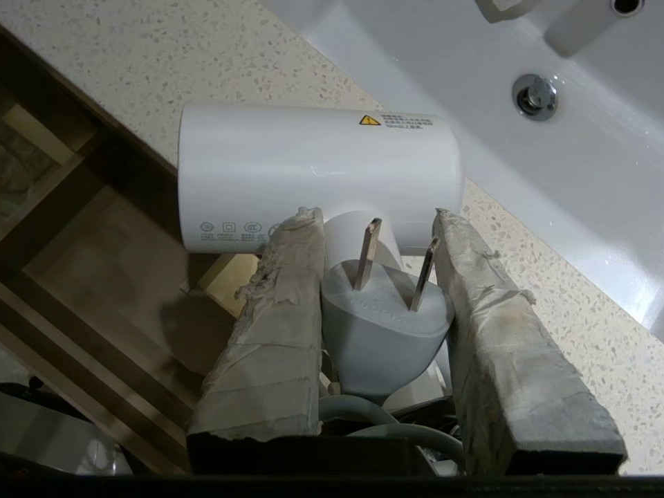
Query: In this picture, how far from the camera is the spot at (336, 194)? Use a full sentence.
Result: In this image, the depth of the spot at (336, 194) is roughly 7.4 inches.
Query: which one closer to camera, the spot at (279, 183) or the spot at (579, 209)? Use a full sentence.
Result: For the spot at (279, 183) versus the spot at (579, 209), closer to the camera is the spot at (279, 183).
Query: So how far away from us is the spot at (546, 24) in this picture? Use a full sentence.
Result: The camera is separated from the spot at (546, 24) by 19.8 inches.
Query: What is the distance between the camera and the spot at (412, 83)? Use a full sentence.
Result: The spot at (412, 83) is at a depth of 18.9 inches.
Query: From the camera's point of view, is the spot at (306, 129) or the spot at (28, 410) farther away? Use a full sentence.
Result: Of the spot at (28, 410) and the spot at (306, 129), the camera is farther from the spot at (28, 410).
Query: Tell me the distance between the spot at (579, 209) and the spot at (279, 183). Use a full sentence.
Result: The estimated distance from the spot at (279, 183) to the spot at (579, 209) is 17.2 inches.
